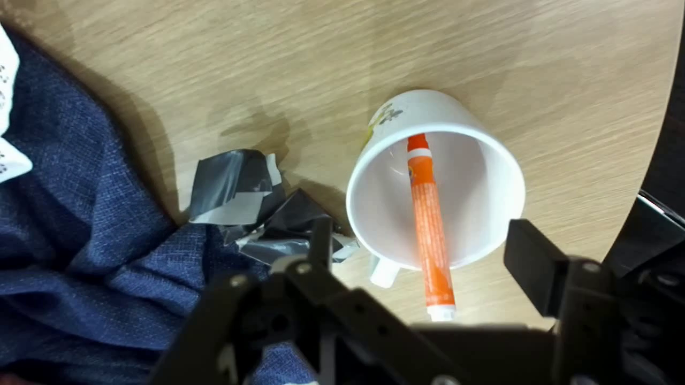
Taking the white mug cup @ (436, 110) as the closer one, how much farther is pixel (527, 183) in millimetres?
=> 92 millimetres
please estimate depth for pixel (291, 94)
Measure in millimetres.
=> 270 millimetres
please estimate depth for the orange marker @ (429, 230)
Measure in millimetres.
=> 226 millimetres
is pixel (400, 55) behind pixel (136, 213) depth-wise
=> no
Estimate the extra distance from the camera to pixel (98, 21) compared with pixel (540, 284). Measure in millimetres.
=> 116 millimetres
depth of pixel (161, 345)
Measure in millimetres.
=> 334 millimetres
